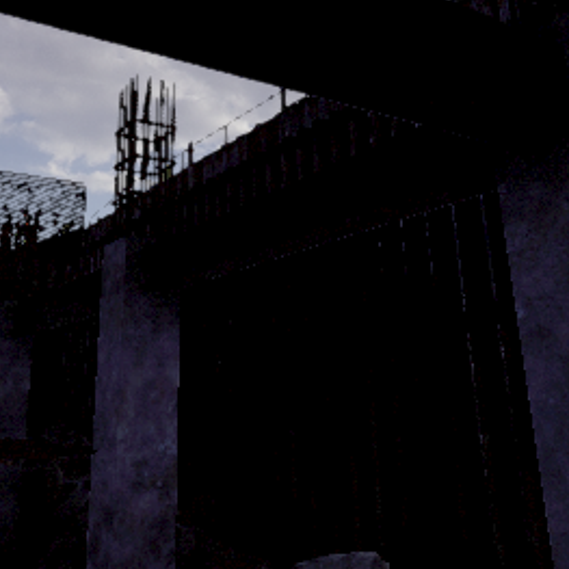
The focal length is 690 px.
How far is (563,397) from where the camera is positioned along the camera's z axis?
2958 mm

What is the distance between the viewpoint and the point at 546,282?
302 cm

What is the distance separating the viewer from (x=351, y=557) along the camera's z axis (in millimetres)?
6224

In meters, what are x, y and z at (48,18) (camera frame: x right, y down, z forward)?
(-0.68, -0.77, 1.86)

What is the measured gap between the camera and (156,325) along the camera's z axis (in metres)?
6.93

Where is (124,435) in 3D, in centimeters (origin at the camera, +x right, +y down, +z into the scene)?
(-147, 128, 662)

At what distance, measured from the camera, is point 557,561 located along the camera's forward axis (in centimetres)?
299

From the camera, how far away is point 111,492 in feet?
21.6

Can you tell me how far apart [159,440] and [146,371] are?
24.8 inches

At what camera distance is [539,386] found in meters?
3.05

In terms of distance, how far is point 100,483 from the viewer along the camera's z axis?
680 cm

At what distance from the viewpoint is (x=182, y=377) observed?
51.3 ft

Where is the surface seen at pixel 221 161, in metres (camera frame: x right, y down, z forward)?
(-1.88, -3.75, 19.96)
